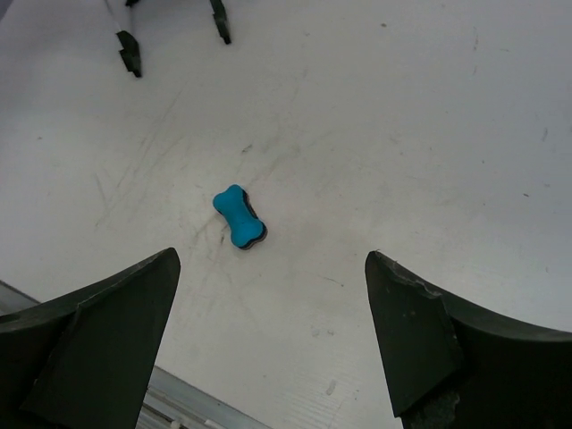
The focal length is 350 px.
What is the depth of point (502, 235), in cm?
33.6
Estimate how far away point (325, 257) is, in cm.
37.4
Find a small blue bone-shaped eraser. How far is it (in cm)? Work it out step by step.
Position in the image: (231, 203)
Opposite edges: (224, 191), (254, 243)
Size in pixels = √((254 - 224)² + (243 - 191)²) = 60 px
Physical size ≈ 7.1 cm
Distance from the camera = focal length · physical size / size in pixels = 350 · 7.1 / 60 = 41.4 cm
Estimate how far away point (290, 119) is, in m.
0.434
